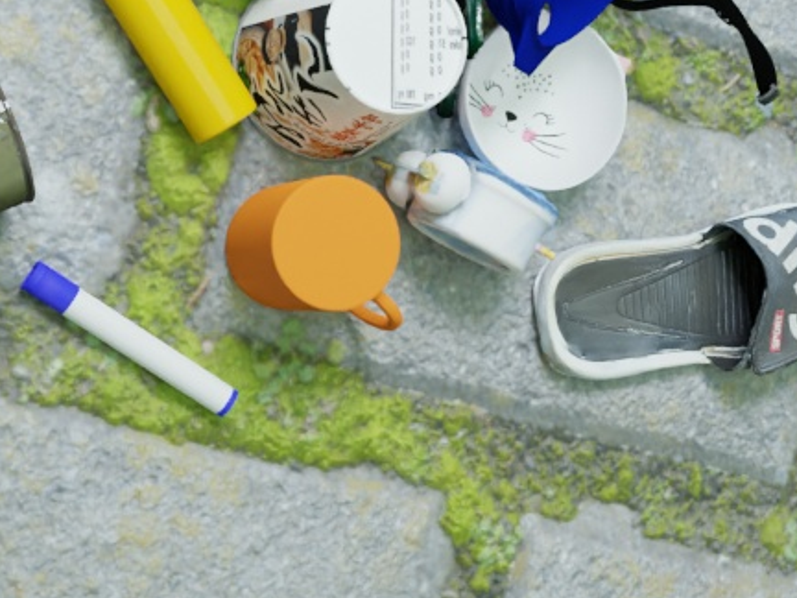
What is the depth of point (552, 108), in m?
1.067
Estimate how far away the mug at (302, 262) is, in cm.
100.8
